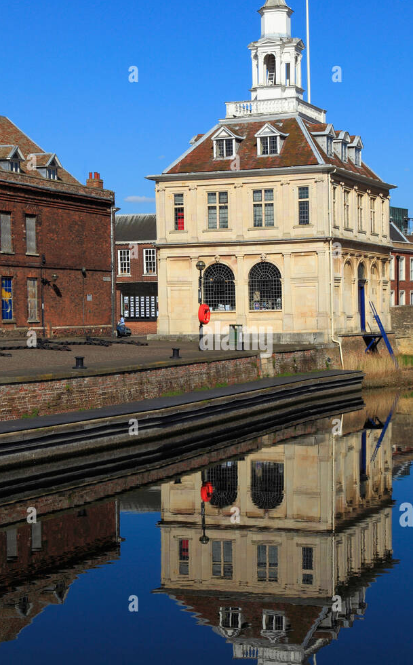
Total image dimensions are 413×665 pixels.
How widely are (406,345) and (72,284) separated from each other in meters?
19.2

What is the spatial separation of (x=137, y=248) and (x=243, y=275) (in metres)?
26.6

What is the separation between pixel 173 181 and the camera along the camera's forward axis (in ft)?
144

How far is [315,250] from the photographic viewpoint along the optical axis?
41027mm

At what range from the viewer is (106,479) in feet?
61.2

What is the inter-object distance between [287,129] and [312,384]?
14.5 metres

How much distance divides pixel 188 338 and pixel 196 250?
4.40 metres

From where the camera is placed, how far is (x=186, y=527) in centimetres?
1512

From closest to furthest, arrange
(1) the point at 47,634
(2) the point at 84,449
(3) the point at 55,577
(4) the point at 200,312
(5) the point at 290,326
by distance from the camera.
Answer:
(1) the point at 47,634
(3) the point at 55,577
(2) the point at 84,449
(4) the point at 200,312
(5) the point at 290,326

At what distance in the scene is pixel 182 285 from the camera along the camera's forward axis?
4433 centimetres

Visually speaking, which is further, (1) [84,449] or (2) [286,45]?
(2) [286,45]

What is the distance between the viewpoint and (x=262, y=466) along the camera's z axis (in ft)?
68.3

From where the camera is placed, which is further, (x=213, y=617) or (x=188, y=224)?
(x=188, y=224)

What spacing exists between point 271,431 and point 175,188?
20.1 m

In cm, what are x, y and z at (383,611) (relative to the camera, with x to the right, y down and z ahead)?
(219, 346, 1076)

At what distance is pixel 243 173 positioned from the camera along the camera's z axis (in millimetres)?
42240

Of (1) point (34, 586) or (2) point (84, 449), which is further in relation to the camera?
(2) point (84, 449)

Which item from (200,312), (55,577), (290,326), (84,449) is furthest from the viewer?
(290,326)

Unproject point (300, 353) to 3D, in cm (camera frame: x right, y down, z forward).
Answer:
(413, 90, 3857)

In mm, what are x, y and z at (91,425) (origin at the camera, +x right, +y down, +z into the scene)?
(-2616, 2116, 20213)

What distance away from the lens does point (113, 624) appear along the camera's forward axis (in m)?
10.3

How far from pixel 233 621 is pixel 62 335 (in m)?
36.4

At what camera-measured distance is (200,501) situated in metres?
17.1
